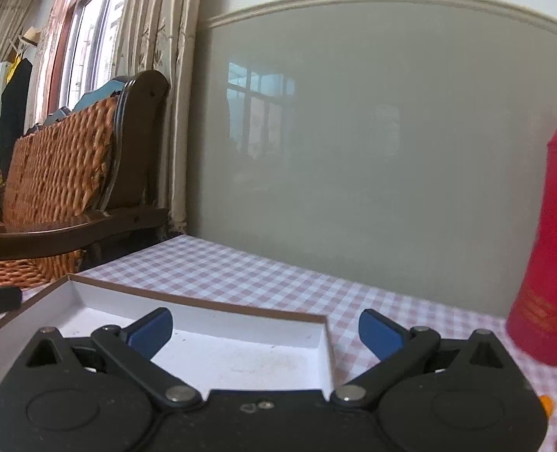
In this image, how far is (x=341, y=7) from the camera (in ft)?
1.43

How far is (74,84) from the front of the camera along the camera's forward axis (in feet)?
4.62

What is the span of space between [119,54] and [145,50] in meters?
0.14

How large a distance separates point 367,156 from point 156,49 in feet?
1.94

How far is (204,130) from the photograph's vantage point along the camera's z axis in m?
0.65

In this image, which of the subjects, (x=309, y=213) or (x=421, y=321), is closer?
(x=421, y=321)

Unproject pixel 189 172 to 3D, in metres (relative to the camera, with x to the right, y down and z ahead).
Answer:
(-0.220, -0.135, 0.691)

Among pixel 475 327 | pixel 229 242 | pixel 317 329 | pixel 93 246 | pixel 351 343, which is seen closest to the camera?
pixel 317 329

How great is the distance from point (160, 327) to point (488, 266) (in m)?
0.50

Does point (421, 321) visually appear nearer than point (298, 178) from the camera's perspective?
Yes

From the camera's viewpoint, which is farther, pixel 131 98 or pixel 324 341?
pixel 131 98

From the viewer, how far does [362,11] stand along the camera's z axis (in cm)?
42.0

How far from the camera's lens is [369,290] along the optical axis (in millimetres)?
453

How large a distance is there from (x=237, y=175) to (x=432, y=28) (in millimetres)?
504

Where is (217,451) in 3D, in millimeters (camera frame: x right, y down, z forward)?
(-10, 39, 38)

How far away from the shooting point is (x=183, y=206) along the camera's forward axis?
675mm

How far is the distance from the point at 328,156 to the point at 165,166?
389mm

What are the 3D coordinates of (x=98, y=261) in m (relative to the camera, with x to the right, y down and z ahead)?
(-0.382, 0.071, 0.524)

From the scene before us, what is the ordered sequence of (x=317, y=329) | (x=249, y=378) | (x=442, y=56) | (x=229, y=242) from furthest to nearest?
1. (x=229, y=242)
2. (x=442, y=56)
3. (x=317, y=329)
4. (x=249, y=378)

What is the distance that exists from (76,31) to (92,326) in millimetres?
2107

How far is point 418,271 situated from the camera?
1.509 feet

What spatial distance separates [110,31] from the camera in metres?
1.08

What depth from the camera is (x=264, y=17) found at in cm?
52.0
